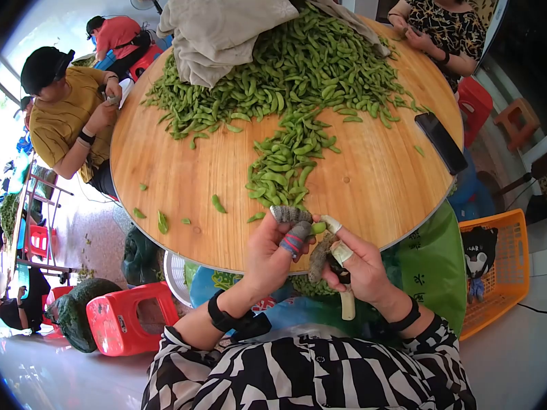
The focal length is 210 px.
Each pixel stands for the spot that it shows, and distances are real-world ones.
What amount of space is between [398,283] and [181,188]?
0.549 m

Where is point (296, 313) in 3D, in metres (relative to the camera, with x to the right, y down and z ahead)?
(0.039, 0.185, 0.322)

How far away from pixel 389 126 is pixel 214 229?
426 mm

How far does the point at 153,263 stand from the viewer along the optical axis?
1.071m

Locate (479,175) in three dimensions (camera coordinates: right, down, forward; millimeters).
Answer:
(1342, -214, 856)

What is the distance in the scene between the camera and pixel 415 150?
1.204ft

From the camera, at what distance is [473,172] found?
2.610ft

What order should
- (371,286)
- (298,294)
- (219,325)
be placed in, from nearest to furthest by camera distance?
1. (371,286)
2. (219,325)
3. (298,294)

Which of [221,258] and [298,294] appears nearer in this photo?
[221,258]

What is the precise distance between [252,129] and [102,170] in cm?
71.8

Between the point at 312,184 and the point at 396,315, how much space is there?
0.878 feet

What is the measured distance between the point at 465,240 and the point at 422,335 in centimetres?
123.6

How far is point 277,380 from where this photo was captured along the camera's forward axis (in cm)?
16.4

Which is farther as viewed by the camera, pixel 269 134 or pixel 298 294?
pixel 298 294

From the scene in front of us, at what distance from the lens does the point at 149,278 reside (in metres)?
1.021

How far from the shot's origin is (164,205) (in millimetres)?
408

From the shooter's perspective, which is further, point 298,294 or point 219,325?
point 298,294

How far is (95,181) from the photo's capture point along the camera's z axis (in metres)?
0.659

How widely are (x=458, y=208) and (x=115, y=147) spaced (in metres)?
1.607

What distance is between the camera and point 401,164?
1.206ft

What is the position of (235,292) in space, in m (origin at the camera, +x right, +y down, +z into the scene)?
(-0.054, 0.122, 0.271)

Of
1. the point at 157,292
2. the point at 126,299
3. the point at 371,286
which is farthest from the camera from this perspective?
the point at 157,292

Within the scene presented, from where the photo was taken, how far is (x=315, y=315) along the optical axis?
1.051 ft
